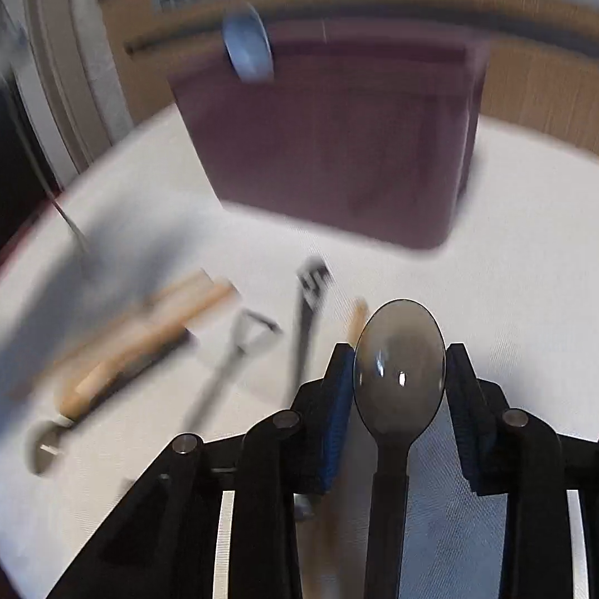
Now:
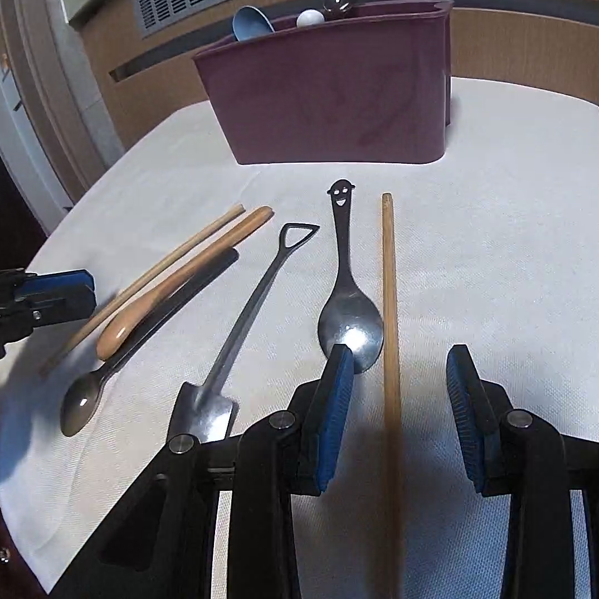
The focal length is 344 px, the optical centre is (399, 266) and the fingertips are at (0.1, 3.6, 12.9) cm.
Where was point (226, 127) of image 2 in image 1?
[204, 158]
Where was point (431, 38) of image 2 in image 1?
[449, 108]
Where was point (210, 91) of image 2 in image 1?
[186, 120]
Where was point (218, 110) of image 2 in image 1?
[195, 139]
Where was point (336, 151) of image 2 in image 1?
[324, 210]
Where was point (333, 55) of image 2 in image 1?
[331, 105]
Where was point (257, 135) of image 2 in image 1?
[237, 173]
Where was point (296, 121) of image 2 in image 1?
[283, 166]
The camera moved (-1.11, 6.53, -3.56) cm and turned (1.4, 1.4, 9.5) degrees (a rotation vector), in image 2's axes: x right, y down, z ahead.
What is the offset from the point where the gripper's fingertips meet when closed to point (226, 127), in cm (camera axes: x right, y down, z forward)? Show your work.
Same point in image 1: (204, 158)
Lens distortion: too large to triangulate
Depth ≈ 23.0 cm
Right of the camera ≈ -13.6 cm
Down from the camera ≈ -11.0 cm
From the fingertips = (right, down, depth) − fingertips = (-13.6, -11.0, 23.0) − (0.1, 3.6, 12.9) = (-13.7, -14.6, 10.1) cm
Between the fingers? no
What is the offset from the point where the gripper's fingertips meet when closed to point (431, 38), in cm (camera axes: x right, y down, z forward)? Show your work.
Same point in image 1: (449, 108)
Lens distortion: too large to triangulate
Depth ≈ 16.1 cm
Right of the camera ≈ 1.8 cm
Down from the camera ≈ -12.8 cm
From the fingertips = (right, down, depth) − fingertips = (1.8, -12.8, 16.1) − (0.1, 3.6, 12.9) = (1.7, -16.4, 3.2) cm
Between the fingers? no
